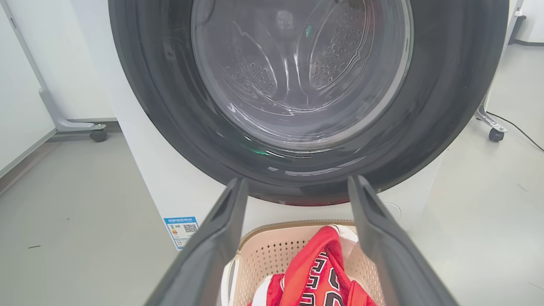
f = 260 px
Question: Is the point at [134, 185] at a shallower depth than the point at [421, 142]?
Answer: No.

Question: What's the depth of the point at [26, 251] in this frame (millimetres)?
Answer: 516

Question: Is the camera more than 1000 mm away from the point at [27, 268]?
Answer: No.

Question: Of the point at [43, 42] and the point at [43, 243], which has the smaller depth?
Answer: point at [43, 243]

